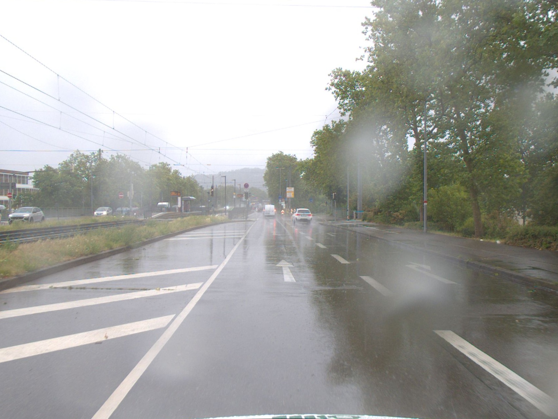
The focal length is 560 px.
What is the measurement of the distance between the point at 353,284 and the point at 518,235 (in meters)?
12.7

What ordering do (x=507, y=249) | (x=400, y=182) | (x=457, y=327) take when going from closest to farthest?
(x=457, y=327)
(x=507, y=249)
(x=400, y=182)

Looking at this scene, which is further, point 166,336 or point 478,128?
point 478,128

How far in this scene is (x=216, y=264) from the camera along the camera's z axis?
1473 centimetres

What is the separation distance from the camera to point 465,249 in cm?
1904

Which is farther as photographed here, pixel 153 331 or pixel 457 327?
pixel 457 327

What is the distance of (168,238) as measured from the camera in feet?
83.2

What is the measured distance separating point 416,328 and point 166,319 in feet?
11.0

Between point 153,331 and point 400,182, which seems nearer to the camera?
point 153,331

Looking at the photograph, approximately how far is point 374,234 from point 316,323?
79.1 feet

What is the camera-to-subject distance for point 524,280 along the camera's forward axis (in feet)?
41.6

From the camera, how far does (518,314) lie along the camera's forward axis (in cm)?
856

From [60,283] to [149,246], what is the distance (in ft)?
32.7

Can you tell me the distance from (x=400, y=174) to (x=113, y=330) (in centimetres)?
4177

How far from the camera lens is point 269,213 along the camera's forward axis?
76235mm

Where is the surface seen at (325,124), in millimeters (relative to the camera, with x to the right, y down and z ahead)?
(3795, -6595, 45881)

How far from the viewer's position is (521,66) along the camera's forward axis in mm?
16044

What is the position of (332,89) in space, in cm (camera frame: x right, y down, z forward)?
(460, -985, 4829)

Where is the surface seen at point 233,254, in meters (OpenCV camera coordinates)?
(-1.44, 1.36, 17.89)

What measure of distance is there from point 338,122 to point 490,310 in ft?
125

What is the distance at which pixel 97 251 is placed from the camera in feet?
51.6

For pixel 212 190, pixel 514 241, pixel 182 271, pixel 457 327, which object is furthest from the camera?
pixel 212 190

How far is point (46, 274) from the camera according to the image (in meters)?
11.8
